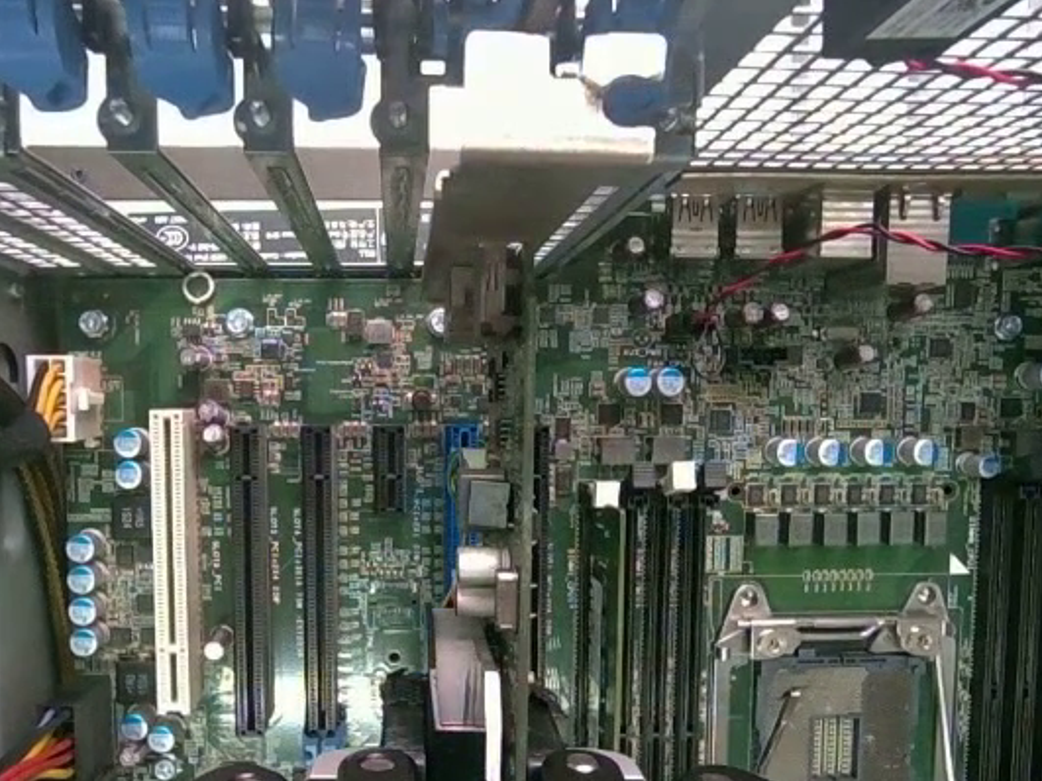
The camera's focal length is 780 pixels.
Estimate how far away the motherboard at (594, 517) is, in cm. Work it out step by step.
Real size ≈ 27.5 cm
Edge pixels: (70, 488), (983, 540)
Size in the image = √((983 - 70)² + (540 - 488)²) = 914 px
Distance = focal length × real size / size in the image = 780 × 27.5 / 914 = 23.5 cm
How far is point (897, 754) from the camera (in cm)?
23.6
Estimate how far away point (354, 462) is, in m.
0.23
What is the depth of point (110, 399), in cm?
22.3
